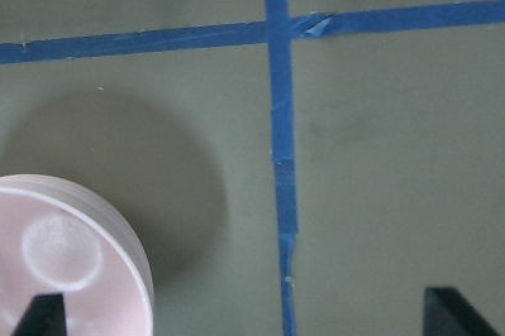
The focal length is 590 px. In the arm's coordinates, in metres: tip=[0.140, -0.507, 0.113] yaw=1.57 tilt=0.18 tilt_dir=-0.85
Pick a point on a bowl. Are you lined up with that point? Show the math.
Bowl: at (8, 240)
Spot straight below the gripper: (258, 161)
Error right in the picture: about -0.124 m
Error up in the picture: about -0.041 m
Picture right, in the arm's axes = (cos(yaw), sin(yaw)) = (cos(1.57), sin(1.57)) = (0.001, 1.000)
Picture up, in the arm's axes = (-sin(yaw), cos(yaw)) = (-1.000, 0.001)
Move = error right * picture right + error up * picture up = -0.124 * (0.001, 1.000) + (-0.041) * (-1.000, 0.001) = (0.041, -0.124) m
New position = tip + move = (0.140, -0.507) + (0.041, -0.124) = (0.181, -0.631) m
Distance to move = sqrt(0.041^2 + (-0.124)^2) = 0.131 m
Lined up (within 0.02 m)? 0.131 >= 0.02, so no
